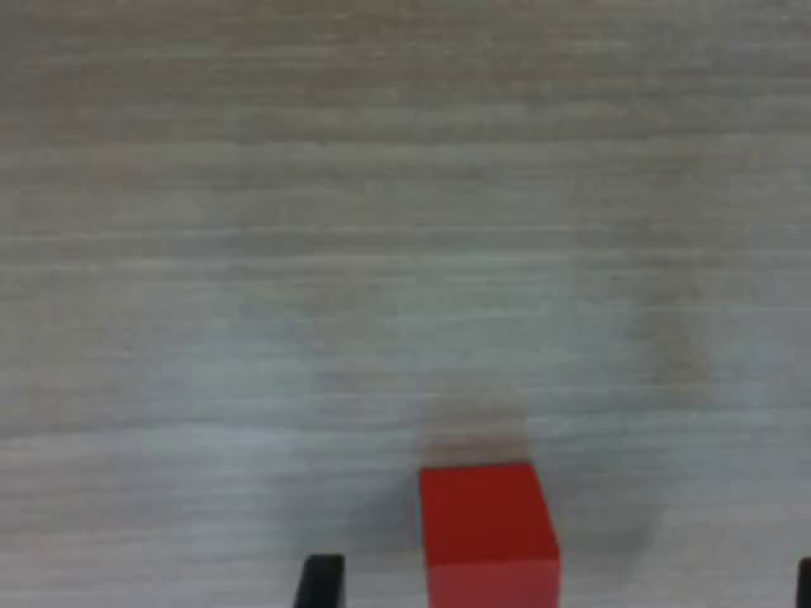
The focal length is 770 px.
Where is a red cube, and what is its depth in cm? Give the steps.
Location: (488, 532)
Opposite edges: (423, 541), (553, 534)
Size in the image = √((553 − 423)² + (541 − 534)²) = 130 px
True size ≈ 2.5 cm
Distance from the camera = focal length × true size ÷ size in the image = 770 × 2.5 ÷ 130 = 14.8 cm
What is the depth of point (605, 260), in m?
0.14
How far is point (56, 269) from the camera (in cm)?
14.0
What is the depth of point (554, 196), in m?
0.14
